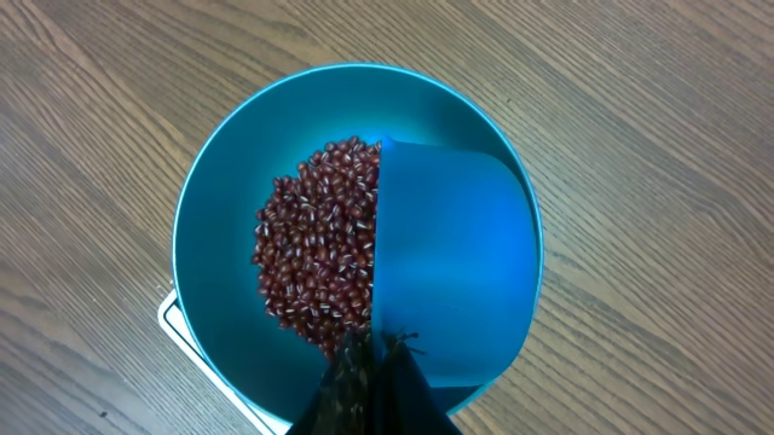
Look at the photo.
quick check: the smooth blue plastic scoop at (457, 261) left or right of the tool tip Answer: right
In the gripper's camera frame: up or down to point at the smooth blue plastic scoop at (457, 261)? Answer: up
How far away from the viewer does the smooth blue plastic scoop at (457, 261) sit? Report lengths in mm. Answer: about 102 mm
